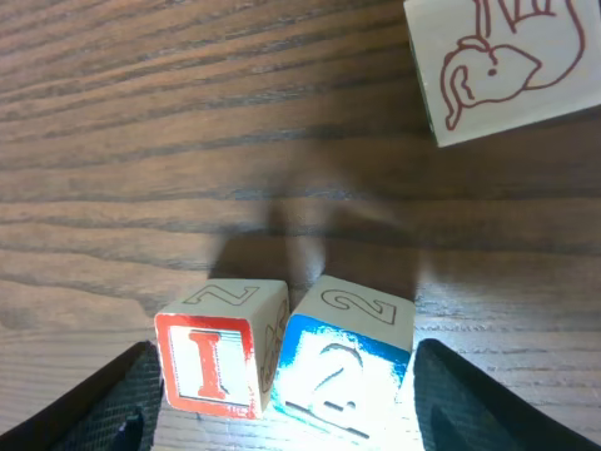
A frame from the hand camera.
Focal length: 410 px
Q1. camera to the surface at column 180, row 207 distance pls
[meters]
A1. 0.14m

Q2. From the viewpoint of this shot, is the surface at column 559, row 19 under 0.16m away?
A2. yes

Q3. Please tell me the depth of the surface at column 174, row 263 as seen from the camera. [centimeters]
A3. 14cm

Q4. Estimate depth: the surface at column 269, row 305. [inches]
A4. 5in

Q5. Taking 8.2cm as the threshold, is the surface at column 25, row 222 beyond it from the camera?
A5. yes

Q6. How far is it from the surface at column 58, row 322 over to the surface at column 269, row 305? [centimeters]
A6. 11cm

